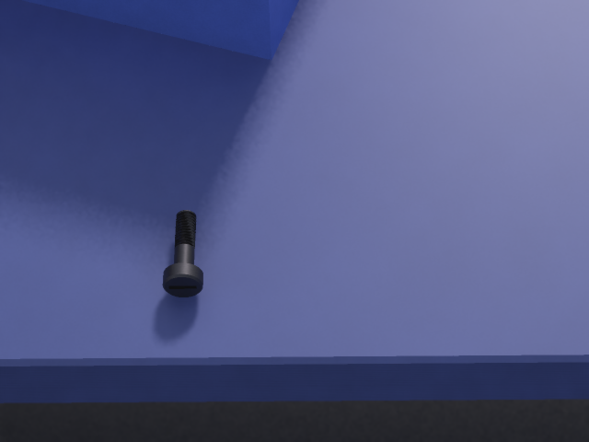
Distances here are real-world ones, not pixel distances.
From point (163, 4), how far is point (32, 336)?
0.515ft

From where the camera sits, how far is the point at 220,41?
81.2 cm

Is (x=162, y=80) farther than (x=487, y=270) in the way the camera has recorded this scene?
Yes

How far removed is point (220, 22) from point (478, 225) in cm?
13.8

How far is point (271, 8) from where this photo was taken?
78.9 centimetres

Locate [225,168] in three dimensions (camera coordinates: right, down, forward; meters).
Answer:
(-0.028, -0.021, 0.777)

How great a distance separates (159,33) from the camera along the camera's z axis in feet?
2.694

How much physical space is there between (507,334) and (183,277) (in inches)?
4.80

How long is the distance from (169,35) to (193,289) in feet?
0.440

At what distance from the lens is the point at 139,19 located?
819 millimetres

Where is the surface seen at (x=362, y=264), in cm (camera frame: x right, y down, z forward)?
(2.6, 1.7, 74.8)

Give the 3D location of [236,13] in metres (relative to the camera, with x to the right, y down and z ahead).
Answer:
(-0.023, -0.084, 0.795)

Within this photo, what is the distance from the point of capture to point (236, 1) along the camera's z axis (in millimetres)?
789

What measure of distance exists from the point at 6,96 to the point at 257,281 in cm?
14.0

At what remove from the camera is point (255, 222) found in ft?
2.498

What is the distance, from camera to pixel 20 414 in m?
1.677

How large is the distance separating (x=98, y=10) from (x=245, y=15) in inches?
2.70

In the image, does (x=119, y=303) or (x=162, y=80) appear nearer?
(x=119, y=303)

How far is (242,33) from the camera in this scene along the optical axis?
2.636ft

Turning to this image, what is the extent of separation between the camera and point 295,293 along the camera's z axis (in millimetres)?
741
